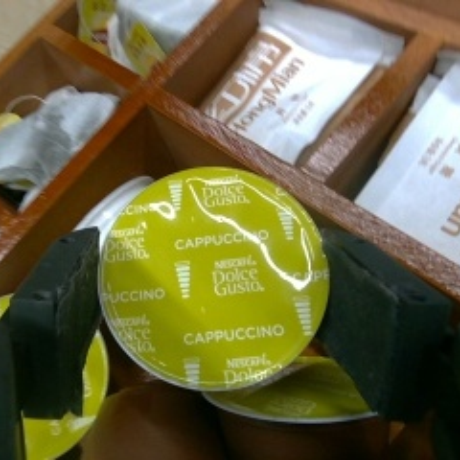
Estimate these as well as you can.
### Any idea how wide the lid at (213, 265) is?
0.045 meters.

